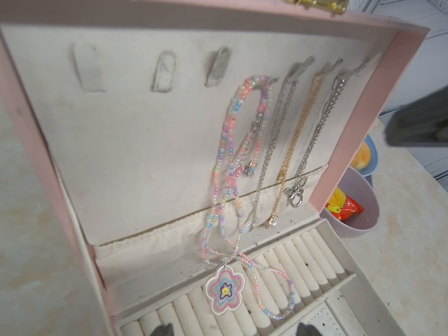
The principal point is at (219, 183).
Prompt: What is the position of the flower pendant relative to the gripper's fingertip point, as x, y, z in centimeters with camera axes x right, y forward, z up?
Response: (-0.3, 10.0, -2.0)

